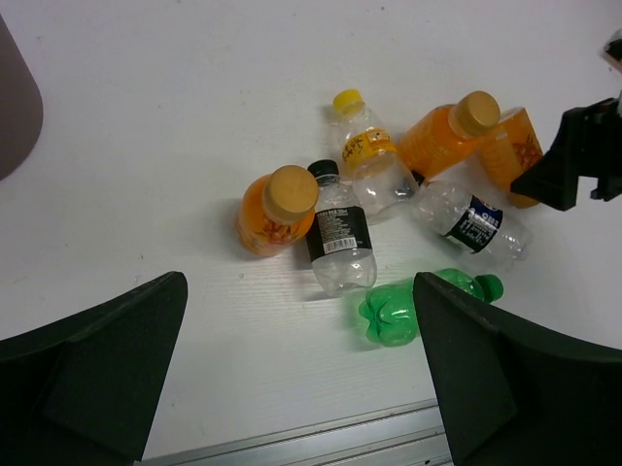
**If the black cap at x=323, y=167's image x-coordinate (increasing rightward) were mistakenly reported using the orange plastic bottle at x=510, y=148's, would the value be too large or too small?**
too large

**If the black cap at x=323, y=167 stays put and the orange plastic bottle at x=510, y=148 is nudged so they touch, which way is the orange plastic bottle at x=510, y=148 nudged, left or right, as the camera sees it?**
left

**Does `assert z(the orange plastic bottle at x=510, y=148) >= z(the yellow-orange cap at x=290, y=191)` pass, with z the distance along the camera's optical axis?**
yes

